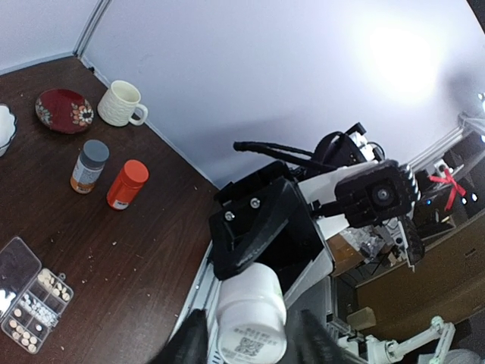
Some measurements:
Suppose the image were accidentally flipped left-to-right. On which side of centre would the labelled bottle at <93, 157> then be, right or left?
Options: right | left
right
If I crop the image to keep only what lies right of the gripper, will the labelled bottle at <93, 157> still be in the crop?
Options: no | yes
no
